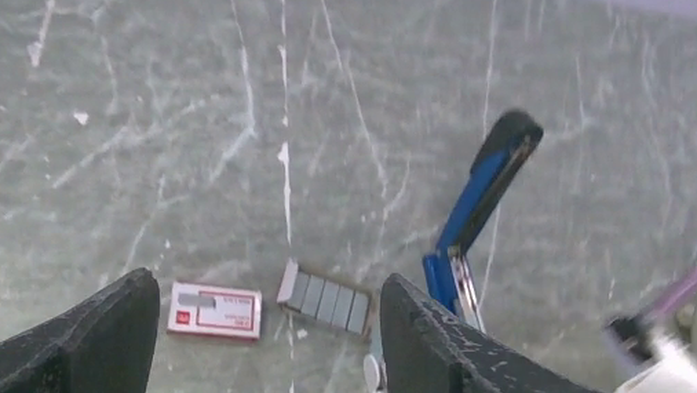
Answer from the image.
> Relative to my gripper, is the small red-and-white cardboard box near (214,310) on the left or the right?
Left.
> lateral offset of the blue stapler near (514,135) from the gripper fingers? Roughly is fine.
Right 16 centimetres.
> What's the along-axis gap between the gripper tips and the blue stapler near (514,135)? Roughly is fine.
23 centimetres.
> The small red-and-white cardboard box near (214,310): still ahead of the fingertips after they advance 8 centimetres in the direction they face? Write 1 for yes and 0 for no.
1
